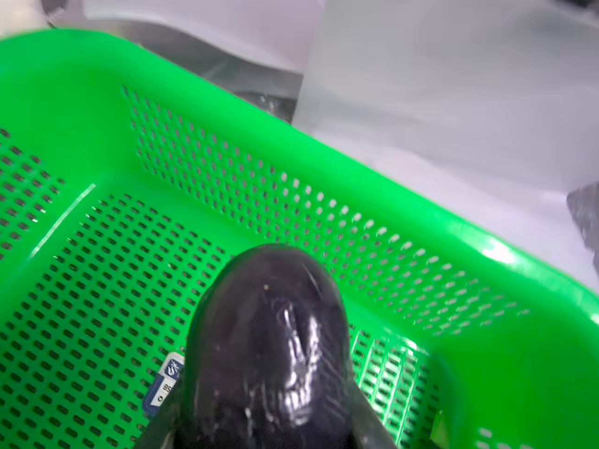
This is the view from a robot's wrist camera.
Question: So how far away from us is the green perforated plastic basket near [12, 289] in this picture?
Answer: Roughly 18.8cm.

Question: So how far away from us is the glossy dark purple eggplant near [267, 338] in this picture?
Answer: Roughly 6.3cm.

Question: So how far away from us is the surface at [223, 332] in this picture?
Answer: Roughly 6.5cm.

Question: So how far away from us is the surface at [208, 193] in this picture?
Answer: Roughly 21.3cm.

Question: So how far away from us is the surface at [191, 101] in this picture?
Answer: Roughly 15.8cm.

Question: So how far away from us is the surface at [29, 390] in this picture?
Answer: Roughly 17.4cm.

